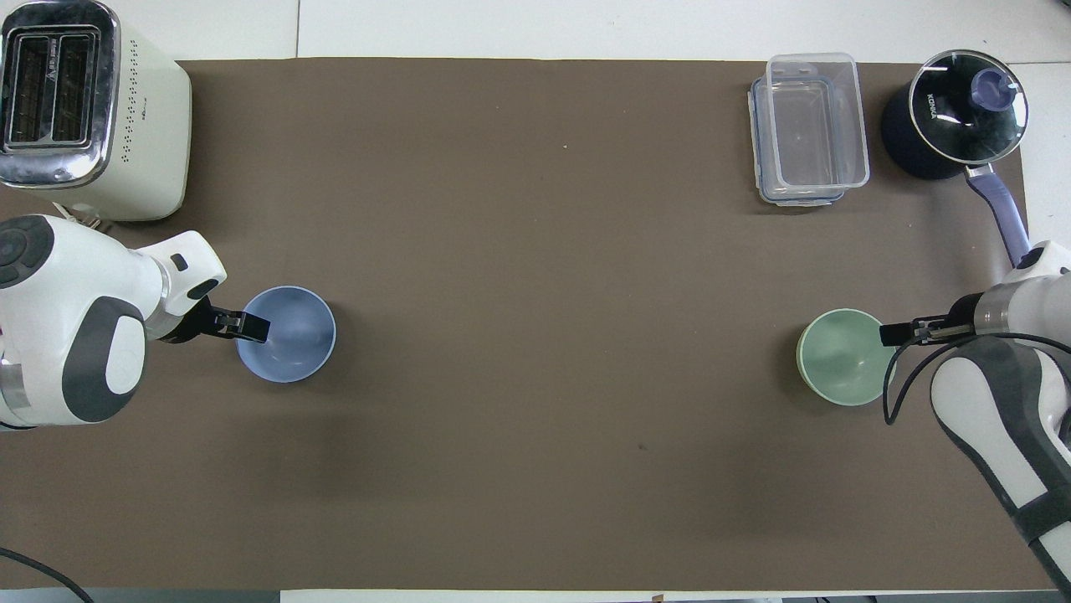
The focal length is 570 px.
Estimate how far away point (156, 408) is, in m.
0.84
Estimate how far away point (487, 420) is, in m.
0.84
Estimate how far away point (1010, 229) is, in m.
0.77
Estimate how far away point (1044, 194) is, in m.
0.88
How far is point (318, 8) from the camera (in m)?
0.91
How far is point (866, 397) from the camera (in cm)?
80.0
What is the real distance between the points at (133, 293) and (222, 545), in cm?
44.9
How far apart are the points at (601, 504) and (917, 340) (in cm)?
45.6
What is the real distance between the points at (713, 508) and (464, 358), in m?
0.42
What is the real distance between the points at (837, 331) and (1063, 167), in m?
0.45
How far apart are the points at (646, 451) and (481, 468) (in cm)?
24.2
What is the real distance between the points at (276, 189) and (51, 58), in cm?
29.8
